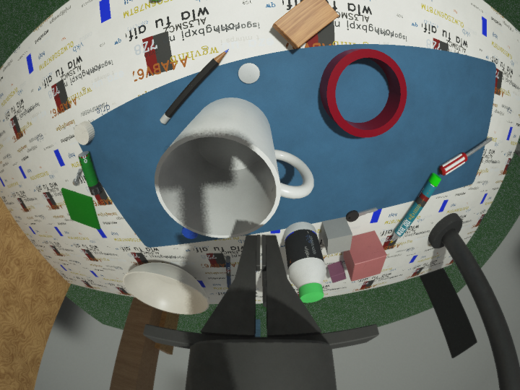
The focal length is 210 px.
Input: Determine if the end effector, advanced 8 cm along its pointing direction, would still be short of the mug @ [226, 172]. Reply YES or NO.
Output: YES
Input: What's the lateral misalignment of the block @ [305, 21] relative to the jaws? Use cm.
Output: Right by 3.8 cm
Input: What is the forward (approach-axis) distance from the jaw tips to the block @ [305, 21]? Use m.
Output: About 0.120 m
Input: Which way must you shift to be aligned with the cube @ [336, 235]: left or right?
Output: Right
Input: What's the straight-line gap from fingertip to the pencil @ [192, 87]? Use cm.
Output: About 15.9 cm
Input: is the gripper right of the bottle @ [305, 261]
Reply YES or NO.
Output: NO
